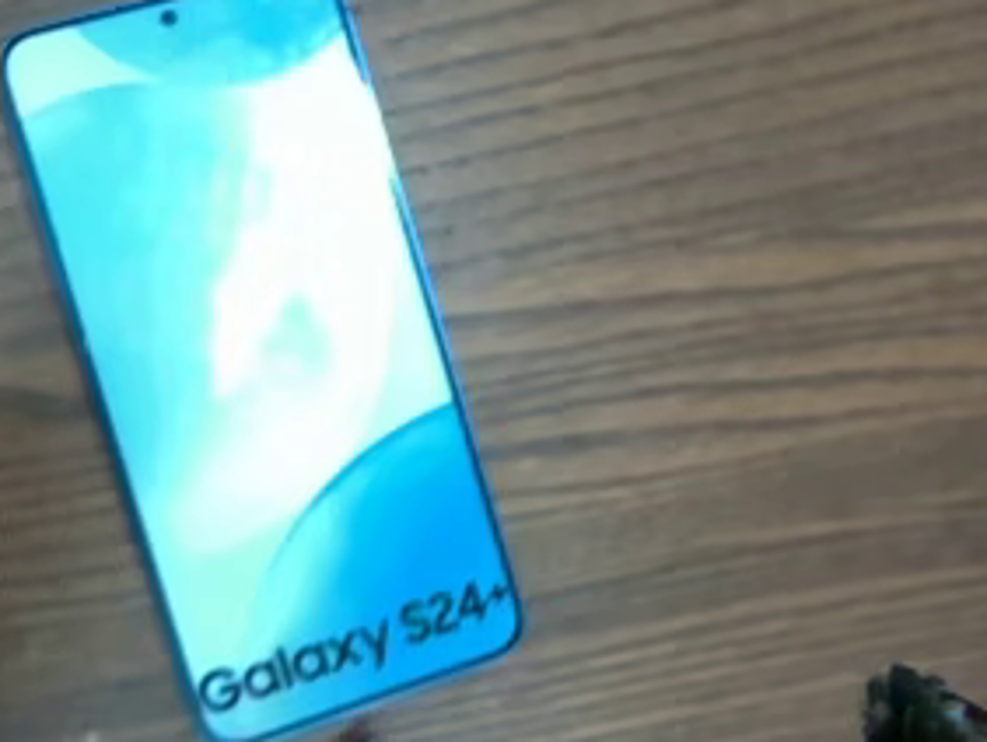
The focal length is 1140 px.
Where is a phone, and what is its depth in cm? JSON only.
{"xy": [243, 278], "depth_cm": 24.3}
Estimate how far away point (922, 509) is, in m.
0.280
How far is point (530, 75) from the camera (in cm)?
26.4
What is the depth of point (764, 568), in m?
0.272
